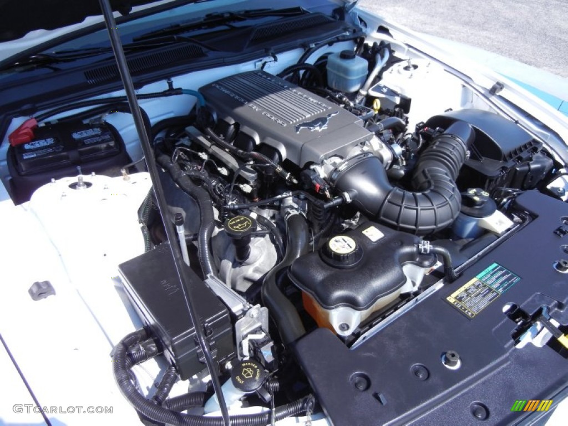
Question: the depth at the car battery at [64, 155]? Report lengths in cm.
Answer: I'd estimate 147.9 centimeters.

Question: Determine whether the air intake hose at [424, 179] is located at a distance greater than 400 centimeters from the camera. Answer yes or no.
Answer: No.

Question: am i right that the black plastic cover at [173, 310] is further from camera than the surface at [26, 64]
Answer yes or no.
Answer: No.

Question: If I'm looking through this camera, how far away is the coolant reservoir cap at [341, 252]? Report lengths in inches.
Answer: Somewhere near 48.2 inches.

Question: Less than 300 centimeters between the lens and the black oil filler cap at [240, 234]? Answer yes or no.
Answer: Yes.

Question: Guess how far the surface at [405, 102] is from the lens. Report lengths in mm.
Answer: Somewhere near 1866 millimeters.

